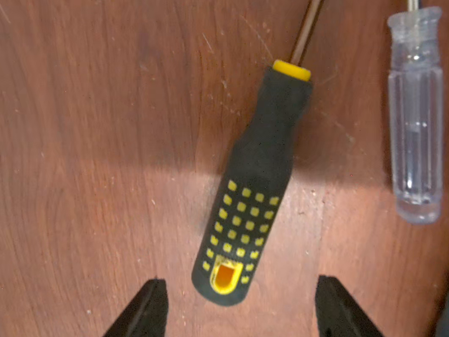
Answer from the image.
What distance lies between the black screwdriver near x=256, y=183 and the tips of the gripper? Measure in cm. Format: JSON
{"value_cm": 3.5}
